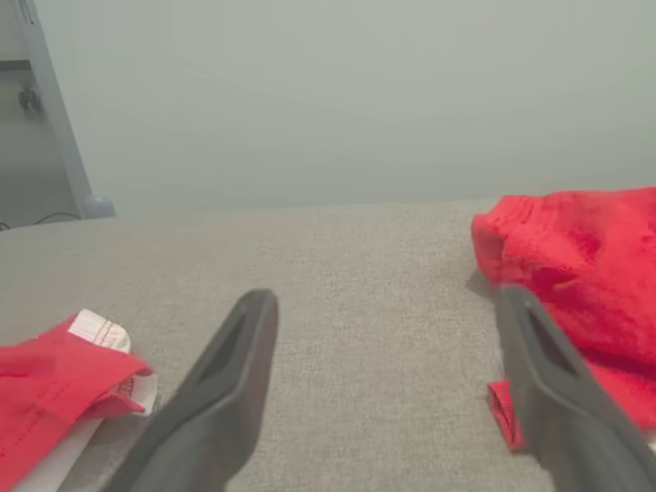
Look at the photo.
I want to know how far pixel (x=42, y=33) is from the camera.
71.2 cm.
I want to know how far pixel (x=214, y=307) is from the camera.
33.3 cm.
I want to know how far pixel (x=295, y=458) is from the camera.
23.2 cm.
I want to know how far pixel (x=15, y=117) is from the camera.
216.0 cm.
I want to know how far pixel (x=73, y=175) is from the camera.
81.1 cm.
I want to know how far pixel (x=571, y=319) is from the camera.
25.6 cm.
